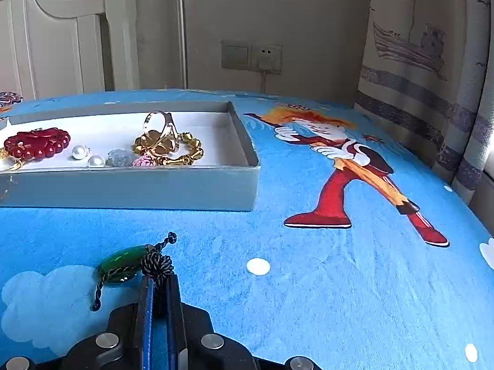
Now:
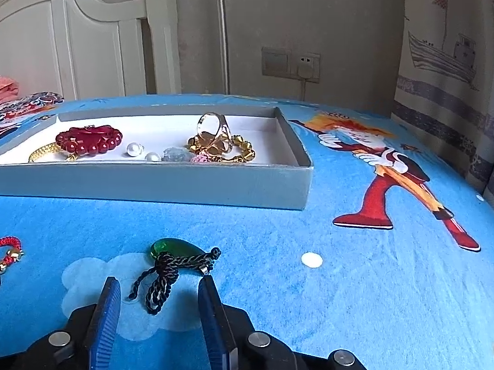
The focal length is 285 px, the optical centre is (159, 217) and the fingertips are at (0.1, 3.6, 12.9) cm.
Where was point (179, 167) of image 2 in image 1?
[120, 172]
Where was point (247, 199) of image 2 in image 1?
[191, 202]
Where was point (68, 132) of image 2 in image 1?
[15, 137]
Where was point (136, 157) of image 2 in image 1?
[81, 160]
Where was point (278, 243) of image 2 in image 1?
[222, 249]
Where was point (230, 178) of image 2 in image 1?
[173, 181]
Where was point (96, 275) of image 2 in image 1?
[33, 290]
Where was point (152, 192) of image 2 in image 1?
[94, 198]
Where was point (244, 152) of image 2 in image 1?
[192, 151]
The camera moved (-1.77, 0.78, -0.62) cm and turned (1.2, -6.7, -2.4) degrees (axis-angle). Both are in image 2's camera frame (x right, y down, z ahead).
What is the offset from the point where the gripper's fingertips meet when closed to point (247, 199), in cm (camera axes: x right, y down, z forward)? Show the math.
In image 1: (191, 202)
Lens distortion: too large to triangulate
Estimated depth ~ 18.6 cm
Right of the camera ~ 5.9 cm
Down from the camera ~ -1.2 cm
Offset = (right, down, depth) - fingertips = (5.9, -1.2, 18.6) - (0.1, 3.6, 12.9) = (5.8, -4.8, 5.7) cm
Between the fingers? no
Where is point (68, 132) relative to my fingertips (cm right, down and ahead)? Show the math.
In image 1: (15, 137)
Lens distortion: too large to triangulate
Estimated depth ~ 30.4 cm
Right of the camera ~ -10.4 cm
Down from the camera ~ -9.7 cm
Offset = (right, down, depth) - fingertips = (-10.4, -9.7, 30.4) - (0.1, 3.6, 12.9) = (-10.5, -13.3, 17.5) cm
Between the fingers? no
